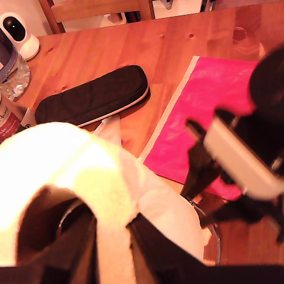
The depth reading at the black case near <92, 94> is 0.547 metres.
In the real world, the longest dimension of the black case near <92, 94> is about 0.234 metres.
